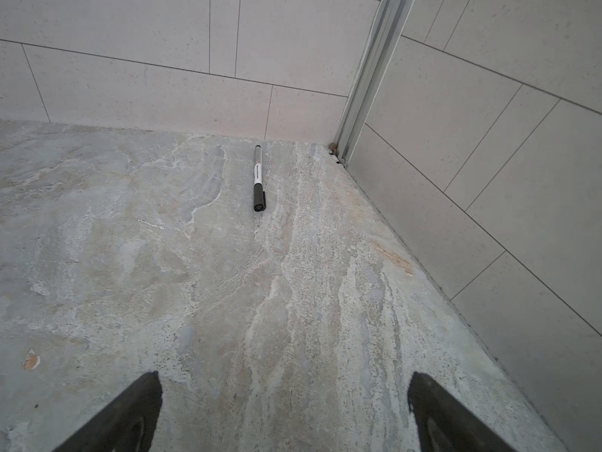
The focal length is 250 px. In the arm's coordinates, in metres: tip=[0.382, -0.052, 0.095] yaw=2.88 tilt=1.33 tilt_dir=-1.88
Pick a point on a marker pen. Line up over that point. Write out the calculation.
Marker pen: pixel (259, 195)
Where the gripper would land: (262, 437)
Offset right in the picture ≈ -0.023 m
Offset up in the picture ≈ 0.213 m
Picture right, in the arm's axes = (cos(yaw), sin(yaw)) = (cos(2.88), sin(2.88)) = (-0.966, 0.259)
Picture up, in the arm's axes = (-sin(yaw), cos(yaw)) = (-0.259, -0.966)
Move = offset right × picture right + offset up × picture up = -0.023 × (-0.966, 0.259) + 0.213 × (-0.259, -0.966) = (-0.033, -0.212) m
New position = tip + move = (0.382, -0.052) + (-0.033, -0.212) = (0.349, -0.264) m
Length of the move = √((-0.033)² + (-0.212)²) = 0.215 m
Lined up already (within 0.02 m)? 0.215 ≥ 0.02, so no
